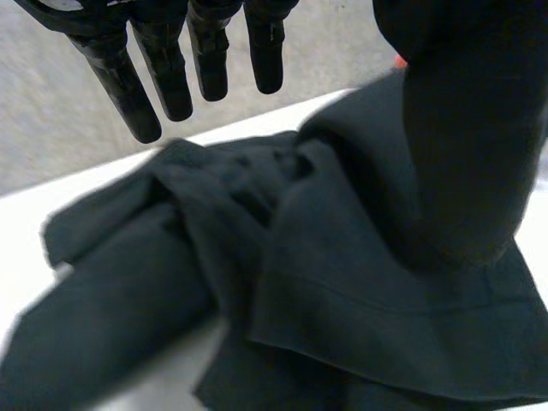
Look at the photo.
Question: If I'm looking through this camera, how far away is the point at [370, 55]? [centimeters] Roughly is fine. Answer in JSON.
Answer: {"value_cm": 99}

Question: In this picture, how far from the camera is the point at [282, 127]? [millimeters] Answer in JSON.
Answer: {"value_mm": 697}

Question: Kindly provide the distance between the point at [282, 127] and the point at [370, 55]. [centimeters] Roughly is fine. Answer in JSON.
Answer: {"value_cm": 49}

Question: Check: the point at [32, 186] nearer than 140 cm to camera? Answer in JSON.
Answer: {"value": true}

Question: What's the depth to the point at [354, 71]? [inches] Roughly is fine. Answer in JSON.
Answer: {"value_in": 38}

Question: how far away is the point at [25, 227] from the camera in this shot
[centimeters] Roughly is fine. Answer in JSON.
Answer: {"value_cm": 44}

